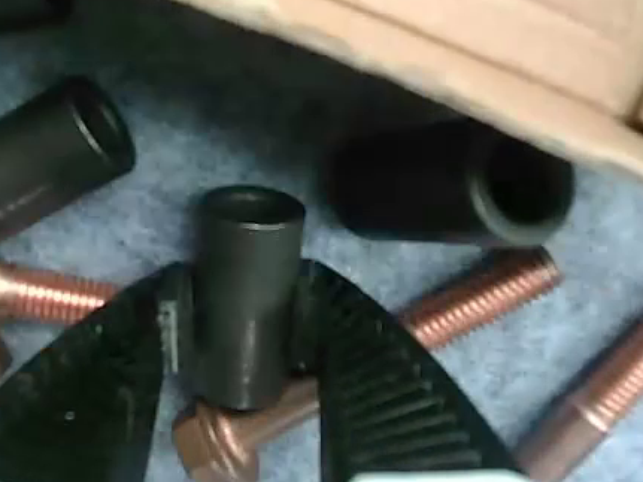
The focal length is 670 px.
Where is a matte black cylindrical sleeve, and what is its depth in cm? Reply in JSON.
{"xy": [455, 179], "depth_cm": 8.5}
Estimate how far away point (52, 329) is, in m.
0.127
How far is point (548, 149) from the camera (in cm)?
6.2
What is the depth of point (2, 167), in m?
0.100
